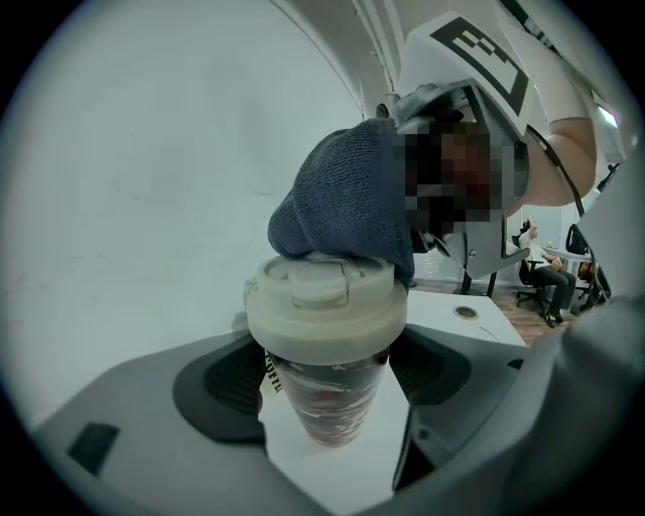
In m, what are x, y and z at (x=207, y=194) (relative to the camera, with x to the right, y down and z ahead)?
(-0.258, -0.137, 0.277)

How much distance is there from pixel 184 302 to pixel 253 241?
22.8 centimetres

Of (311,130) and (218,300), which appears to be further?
(311,130)

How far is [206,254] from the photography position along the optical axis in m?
0.289

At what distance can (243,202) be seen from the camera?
361 millimetres

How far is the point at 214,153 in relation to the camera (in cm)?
27.1

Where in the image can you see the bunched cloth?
(347, 207)

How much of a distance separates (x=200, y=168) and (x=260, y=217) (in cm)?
20.1

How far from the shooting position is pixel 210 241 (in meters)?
0.295

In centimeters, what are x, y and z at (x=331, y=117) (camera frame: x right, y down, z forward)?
(4.7, -81.9, 71.8)

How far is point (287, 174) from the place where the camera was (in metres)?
0.492

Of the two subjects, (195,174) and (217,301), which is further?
(217,301)

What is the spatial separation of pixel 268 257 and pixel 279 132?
0.432 metres

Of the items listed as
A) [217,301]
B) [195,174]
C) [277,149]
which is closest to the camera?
[195,174]

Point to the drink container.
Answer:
[326,332]

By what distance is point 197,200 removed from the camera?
25.9cm

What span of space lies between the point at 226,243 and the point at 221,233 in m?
0.027

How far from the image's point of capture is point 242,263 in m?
0.371

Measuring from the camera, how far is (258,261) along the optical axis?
1.367 feet
